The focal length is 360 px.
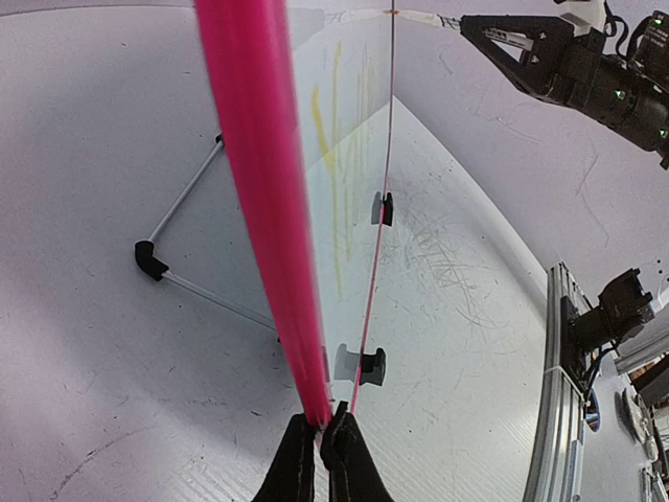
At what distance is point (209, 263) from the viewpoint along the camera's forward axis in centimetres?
21.7

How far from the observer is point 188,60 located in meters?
0.33

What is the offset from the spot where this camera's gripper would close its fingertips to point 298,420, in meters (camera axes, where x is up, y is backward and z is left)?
(0.006, 0.009, 0.007)

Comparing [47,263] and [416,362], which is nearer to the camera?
[47,263]

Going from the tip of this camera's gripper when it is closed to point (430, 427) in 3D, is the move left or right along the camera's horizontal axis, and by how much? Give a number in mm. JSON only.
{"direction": "right", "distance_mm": 80}

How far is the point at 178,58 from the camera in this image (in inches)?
12.61

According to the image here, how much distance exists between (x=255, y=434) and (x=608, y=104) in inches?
13.49

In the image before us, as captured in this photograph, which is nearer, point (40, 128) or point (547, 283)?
point (40, 128)

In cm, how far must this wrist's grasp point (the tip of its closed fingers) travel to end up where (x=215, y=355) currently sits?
11.2

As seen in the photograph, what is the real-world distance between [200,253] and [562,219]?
0.66 meters

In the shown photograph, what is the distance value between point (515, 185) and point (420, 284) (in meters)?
0.42

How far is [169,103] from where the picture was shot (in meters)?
0.28

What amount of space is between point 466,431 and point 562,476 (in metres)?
0.17

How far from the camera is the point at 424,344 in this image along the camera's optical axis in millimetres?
291

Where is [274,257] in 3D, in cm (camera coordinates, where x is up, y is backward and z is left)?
(-0.2, -4.7, 0.7)

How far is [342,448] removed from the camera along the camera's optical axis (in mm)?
75

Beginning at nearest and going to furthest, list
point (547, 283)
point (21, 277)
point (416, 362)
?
point (21, 277) → point (416, 362) → point (547, 283)

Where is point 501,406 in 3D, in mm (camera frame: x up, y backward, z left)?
(-162, -303, -176)

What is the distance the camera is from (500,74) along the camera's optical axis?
54.3 centimetres

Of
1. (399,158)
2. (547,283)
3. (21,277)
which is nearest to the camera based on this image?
(21,277)

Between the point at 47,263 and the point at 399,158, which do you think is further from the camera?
the point at 399,158

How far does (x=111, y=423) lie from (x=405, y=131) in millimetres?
550

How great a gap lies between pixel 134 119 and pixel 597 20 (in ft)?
1.22

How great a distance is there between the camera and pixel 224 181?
10.38 inches

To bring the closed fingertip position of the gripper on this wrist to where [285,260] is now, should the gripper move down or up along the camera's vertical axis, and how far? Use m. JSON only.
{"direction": "up", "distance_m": 0.050}

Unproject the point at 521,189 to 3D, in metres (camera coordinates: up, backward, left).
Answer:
(0.106, -0.612, -0.377)

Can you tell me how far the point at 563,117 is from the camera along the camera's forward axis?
51.3cm
